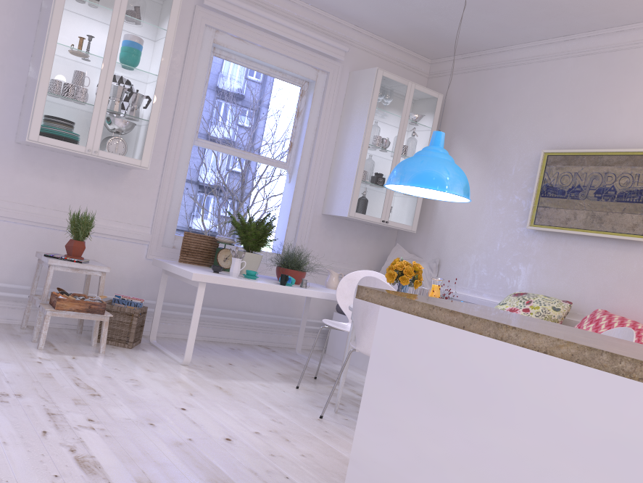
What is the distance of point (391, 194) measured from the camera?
5780mm

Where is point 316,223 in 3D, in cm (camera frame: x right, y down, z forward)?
(-5, -16, 583)

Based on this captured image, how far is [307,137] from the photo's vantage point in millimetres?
5721

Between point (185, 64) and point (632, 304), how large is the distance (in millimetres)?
3666

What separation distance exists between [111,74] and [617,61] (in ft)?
11.9

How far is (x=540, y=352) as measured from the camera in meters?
1.59

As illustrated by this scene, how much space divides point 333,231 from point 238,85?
1570 millimetres

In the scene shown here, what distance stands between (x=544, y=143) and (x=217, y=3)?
280cm

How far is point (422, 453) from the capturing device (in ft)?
6.02

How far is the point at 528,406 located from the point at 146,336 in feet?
12.6

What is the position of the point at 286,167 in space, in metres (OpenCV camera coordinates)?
(-0.31, -0.66, 5.75)

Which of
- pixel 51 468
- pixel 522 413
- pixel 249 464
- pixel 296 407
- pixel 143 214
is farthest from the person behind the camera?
pixel 143 214

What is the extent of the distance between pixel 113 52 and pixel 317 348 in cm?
310

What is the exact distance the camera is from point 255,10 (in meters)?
5.12

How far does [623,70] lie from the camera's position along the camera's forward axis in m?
4.75

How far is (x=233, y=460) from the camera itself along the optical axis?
2.67 meters

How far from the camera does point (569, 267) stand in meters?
4.83

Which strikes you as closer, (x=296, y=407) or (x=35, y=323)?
(x=296, y=407)

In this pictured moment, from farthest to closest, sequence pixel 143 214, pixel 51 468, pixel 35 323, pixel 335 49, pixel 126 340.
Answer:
pixel 335 49
pixel 143 214
pixel 126 340
pixel 35 323
pixel 51 468

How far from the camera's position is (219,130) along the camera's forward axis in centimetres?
535

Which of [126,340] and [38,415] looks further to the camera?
[126,340]

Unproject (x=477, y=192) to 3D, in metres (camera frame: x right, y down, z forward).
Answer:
(1.36, -0.43, 5.66)
